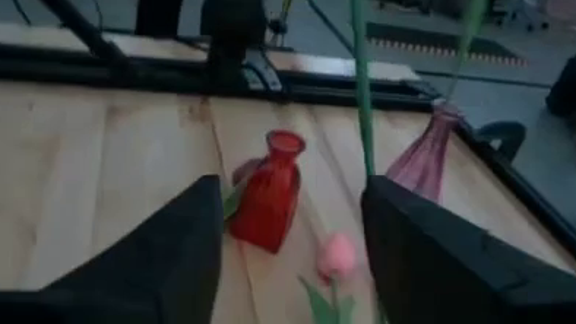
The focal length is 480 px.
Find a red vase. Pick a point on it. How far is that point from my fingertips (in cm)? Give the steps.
Where the fingertips would meet: at (297, 194), depth ≈ 10.9 cm
Red vase: at (262, 221), depth ≈ 44.3 cm
Forward = object depth - fingertip depth = 44.3 - 10.9 = 33.4 cm
Right of the fingertips ≈ -0.1 cm
Down from the fingertips ≈ 8.2 cm
Total distance = √(forward² + right² + down²) = √(33.4² + (-0.1)² + 8.2²) = 34.4 cm
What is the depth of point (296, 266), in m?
0.444
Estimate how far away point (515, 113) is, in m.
2.837
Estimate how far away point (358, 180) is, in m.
0.581
